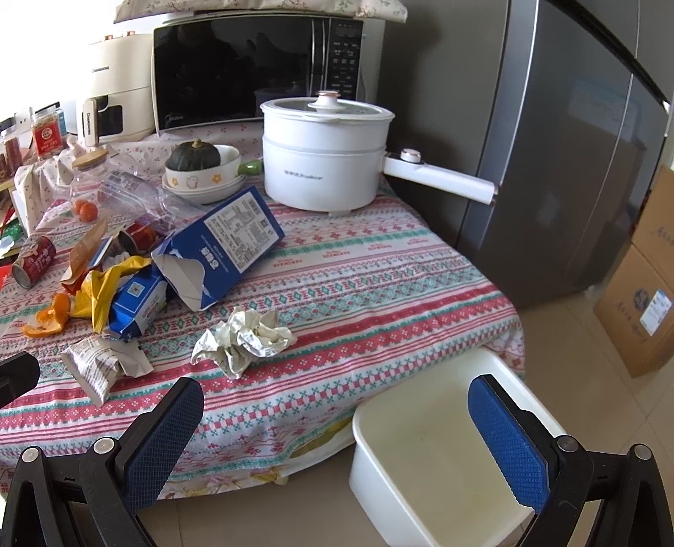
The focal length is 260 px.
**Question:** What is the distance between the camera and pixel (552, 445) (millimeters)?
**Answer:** ~58 mm

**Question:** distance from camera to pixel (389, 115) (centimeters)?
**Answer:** ~45.1 cm

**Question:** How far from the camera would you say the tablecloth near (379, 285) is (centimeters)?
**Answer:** ~37.6 cm

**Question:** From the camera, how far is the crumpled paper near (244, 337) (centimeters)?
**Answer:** ~23.9 cm

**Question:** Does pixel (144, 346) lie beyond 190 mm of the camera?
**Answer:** yes

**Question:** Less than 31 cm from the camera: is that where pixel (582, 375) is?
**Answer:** no

